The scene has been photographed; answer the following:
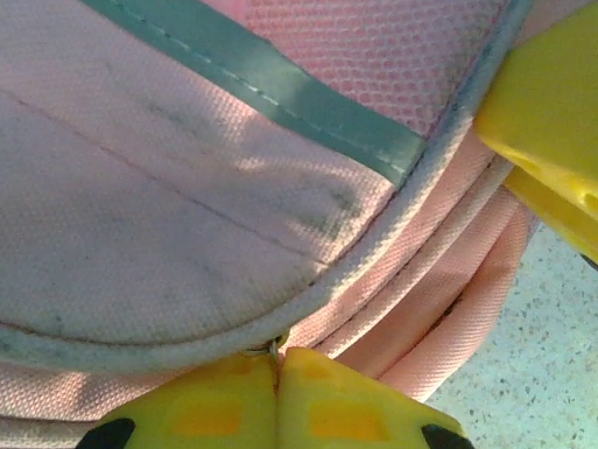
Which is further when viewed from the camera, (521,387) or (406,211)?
(521,387)

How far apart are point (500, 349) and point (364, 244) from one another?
0.161m

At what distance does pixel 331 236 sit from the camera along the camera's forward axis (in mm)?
83

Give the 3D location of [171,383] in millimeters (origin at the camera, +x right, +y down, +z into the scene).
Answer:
(-21, 26, 75)

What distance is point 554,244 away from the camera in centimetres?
22.7

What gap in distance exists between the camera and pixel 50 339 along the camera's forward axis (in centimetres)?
7.0

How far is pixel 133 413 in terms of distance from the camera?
0.215ft

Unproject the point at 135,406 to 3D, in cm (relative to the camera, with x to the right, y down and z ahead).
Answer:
(-2.5, 2.7, 6.7)

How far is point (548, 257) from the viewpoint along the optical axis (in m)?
0.226

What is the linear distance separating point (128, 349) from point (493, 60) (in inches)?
3.28

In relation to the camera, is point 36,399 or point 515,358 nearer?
point 36,399

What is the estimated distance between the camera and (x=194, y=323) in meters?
0.078

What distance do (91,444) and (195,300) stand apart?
0.027 m

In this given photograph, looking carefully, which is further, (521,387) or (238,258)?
(521,387)

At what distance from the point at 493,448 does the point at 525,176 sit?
15.8 cm

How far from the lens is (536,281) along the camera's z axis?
223mm

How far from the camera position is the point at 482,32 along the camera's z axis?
87mm
